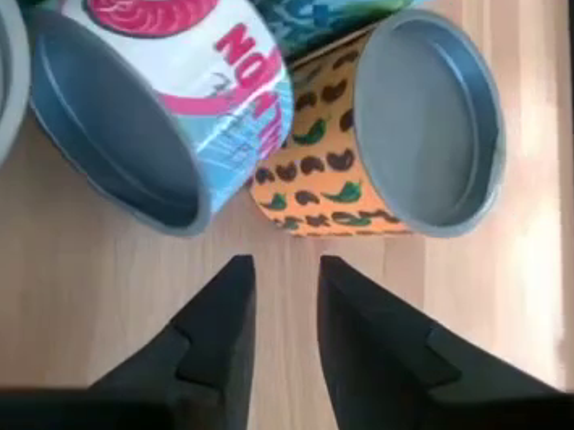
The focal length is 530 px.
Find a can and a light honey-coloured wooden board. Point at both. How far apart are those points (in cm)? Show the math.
Can: at (388, 167), depth ≈ 14.4 cm
Light honey-coloured wooden board: at (33, 295), depth ≈ 14.1 cm
Gap in the image plane ≈ 10.3 cm
Depth gap = 14.4 - 14.1 = 0.3 cm
Total distance = √(gap in the image plane² + depth gap²) = √(10.3² + 0.3²) = 10.3 cm
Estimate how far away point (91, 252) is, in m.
0.151
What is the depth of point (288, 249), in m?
0.187
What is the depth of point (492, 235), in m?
0.490
